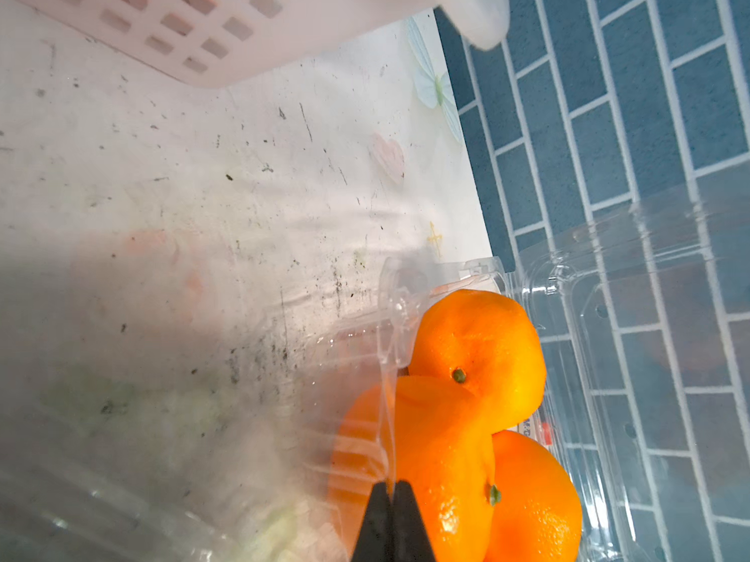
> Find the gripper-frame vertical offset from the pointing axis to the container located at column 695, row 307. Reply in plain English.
Move 67 mm down.
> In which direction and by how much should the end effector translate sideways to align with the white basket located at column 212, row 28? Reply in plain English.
Probably 52 mm left.
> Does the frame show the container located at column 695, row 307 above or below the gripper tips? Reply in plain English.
In the frame, the container located at column 695, row 307 is above the gripper tips.
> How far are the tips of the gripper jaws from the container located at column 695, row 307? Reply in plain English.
Roughly 364 mm.
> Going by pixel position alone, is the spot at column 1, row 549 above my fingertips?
No.
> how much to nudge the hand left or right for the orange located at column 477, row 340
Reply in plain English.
Probably 39 mm right.
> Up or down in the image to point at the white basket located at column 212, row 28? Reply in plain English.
Up in the wrist-cam view.
